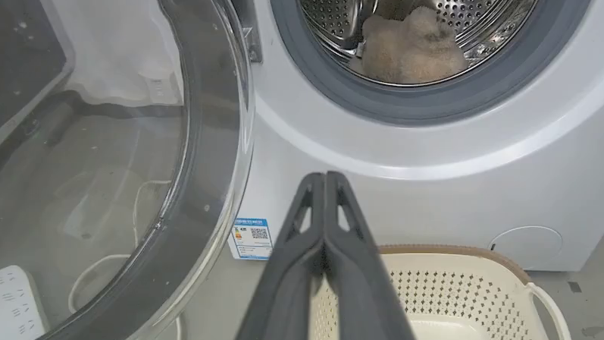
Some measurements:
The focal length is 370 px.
- what depth is the point at (264, 135) at
- 19.8 inches.
- I want to know how far the point at (535, 112) is from the camera.
- 17.3 inches.
- Is the camera more than 14 inches away from the point at (471, 282)? Return a boolean.
- True
- Could you estimate how much farther the point at (207, 332) is from the camera than the point at (469, 160)?
- 5.3 inches.
- Distance from camera to the point at (279, 16): does it exceed 8 inches? Return a boolean.
- True
